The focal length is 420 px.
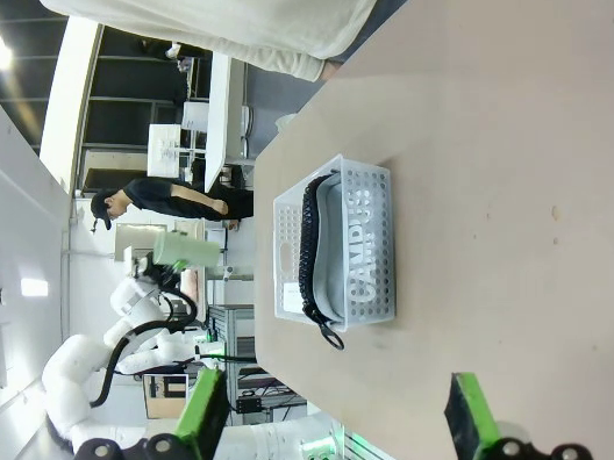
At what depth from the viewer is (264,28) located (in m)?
0.63

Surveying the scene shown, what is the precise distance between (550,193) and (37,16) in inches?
225.27

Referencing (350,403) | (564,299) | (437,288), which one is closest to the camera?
(564,299)

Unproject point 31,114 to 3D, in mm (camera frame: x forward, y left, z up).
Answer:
(4188, 3323, 1438)

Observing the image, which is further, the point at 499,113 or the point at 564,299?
the point at 499,113

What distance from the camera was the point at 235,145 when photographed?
1.99 m

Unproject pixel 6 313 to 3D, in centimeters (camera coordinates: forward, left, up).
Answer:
(271.7, 242.4, -63.6)

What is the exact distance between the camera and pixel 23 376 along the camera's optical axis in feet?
9.54

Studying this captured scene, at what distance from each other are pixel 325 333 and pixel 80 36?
5.25 metres

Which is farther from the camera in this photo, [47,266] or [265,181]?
[47,266]

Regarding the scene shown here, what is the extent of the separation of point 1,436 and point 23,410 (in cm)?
52.2

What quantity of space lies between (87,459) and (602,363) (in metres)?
0.31

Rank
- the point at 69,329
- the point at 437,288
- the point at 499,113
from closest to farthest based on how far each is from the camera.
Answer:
the point at 499,113
the point at 437,288
the point at 69,329

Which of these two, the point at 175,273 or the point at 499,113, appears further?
the point at 175,273

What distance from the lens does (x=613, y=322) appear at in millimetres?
235

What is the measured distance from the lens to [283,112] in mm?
3249

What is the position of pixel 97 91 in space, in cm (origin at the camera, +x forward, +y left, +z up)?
(443.0, 251.8, 169.4)

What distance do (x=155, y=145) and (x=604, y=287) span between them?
404.3cm

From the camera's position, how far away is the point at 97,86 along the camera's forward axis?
441.4 centimetres

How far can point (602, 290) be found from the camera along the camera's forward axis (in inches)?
9.68

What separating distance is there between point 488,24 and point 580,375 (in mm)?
331

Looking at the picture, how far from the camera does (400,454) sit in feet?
1.55

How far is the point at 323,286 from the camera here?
1.673 feet
